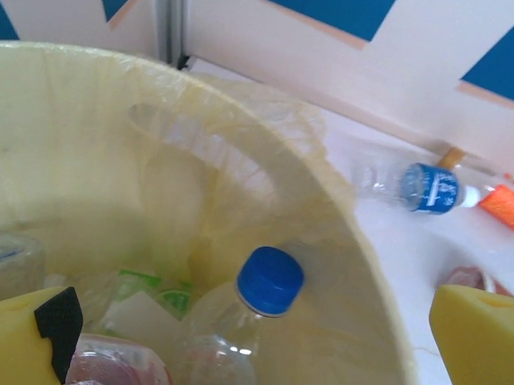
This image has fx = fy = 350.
Input: Which side of the fingers is the bin at [107, 155] on, and how far over? Give it in centimeters. Roughly is fine. Tell me briefly.
Output: Roughly 9 cm left.
Input: I want to know how far the bin at [107, 155] is from the camera. Give it in centimeters. Roughly is fine. Tell me briefly.
Output: Close to 22 cm.
